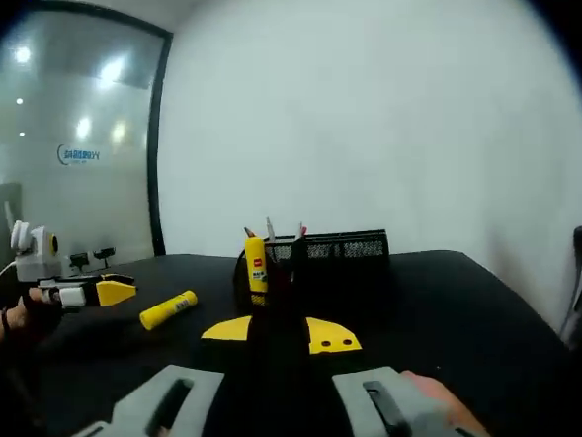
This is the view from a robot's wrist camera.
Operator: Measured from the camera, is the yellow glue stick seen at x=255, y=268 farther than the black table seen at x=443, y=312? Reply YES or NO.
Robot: YES.
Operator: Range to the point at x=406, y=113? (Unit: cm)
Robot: I'd say 47.1cm.
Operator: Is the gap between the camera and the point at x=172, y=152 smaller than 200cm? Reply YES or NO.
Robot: YES.
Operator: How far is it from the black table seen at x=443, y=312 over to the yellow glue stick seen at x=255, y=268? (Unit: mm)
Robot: Close to 277mm.
